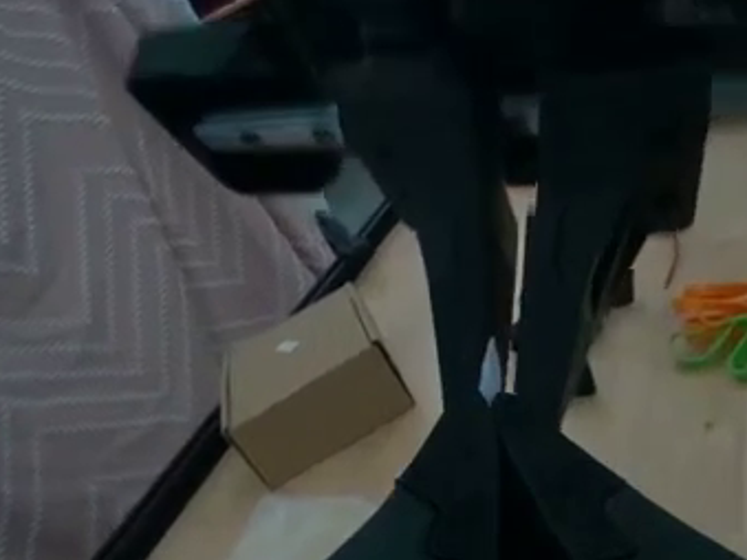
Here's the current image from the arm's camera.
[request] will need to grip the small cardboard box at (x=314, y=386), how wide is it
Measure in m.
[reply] 0.103 meters
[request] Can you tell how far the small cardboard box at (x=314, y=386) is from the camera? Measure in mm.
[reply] 413 millimeters
